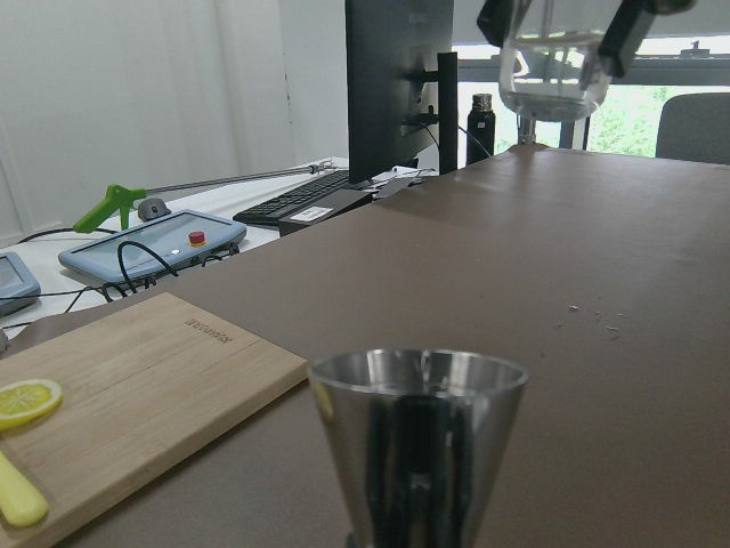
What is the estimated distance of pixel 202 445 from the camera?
1.303 feet

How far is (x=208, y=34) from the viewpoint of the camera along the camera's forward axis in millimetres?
2435

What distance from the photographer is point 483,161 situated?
1209 millimetres

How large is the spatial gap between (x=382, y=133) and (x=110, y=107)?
195.7cm

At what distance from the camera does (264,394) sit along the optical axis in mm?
436

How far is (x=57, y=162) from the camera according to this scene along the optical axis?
233.8 centimetres

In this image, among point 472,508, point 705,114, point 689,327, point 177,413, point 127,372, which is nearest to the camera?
point 472,508

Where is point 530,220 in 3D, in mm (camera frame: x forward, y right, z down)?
(821, 256, -87)

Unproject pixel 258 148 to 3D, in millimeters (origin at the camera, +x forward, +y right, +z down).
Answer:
(2544, -513, -613)

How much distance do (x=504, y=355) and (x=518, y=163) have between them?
776mm

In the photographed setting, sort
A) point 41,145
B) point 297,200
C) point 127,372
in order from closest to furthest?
point 127,372
point 297,200
point 41,145

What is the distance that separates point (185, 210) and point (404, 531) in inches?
46.74

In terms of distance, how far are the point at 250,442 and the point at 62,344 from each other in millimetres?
246

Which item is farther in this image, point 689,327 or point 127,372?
point 689,327

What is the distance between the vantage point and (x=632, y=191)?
0.935 m

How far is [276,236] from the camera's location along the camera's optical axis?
108.8 cm

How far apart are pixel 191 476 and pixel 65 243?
0.943m

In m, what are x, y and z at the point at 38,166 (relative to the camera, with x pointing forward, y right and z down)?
(2.281, -1.411, -0.478)

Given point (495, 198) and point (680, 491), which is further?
point (495, 198)

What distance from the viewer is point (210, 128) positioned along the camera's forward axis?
8.582 feet

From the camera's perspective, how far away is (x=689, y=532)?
1.022 feet

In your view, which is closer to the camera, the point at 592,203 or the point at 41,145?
the point at 592,203

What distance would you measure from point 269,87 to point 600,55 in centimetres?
235.3
